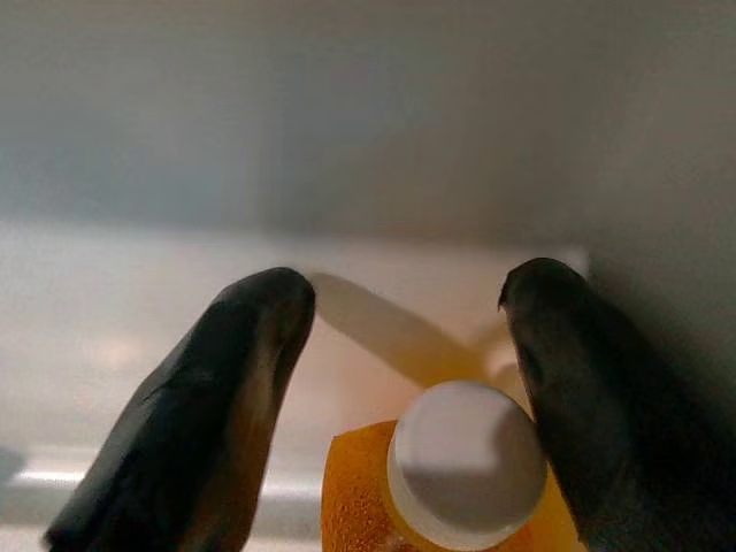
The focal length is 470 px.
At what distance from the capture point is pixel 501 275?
0.111 metres

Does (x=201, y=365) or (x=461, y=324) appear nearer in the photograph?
(x=201, y=365)

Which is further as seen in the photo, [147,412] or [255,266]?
[255,266]

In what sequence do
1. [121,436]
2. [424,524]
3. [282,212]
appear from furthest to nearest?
[282,212] → [424,524] → [121,436]

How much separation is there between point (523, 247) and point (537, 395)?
4.0 centimetres

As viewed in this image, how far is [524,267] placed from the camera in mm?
92

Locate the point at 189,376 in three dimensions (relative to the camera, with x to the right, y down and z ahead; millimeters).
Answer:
(-25, 14, 63)

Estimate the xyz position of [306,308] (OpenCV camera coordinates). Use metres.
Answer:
(-0.013, 0.008, 0.096)

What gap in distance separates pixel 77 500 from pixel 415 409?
0.169 ft

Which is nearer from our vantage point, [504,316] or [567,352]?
[567,352]

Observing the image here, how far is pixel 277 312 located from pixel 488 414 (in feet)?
0.138

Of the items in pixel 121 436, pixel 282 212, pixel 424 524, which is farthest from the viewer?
pixel 282 212

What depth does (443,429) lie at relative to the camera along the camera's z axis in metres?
0.081

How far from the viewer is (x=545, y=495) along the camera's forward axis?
0.086m

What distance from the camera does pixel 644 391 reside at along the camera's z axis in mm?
62

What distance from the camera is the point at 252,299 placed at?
8.0cm

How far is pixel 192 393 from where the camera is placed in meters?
0.061

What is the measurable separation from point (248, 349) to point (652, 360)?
0.059 meters

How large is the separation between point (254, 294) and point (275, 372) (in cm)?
1.4

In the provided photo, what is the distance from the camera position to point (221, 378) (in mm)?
64

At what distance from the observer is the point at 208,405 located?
61mm

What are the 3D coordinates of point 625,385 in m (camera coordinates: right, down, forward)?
(0.036, 0.016, 0.064)

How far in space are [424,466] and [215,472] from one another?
3.7 cm
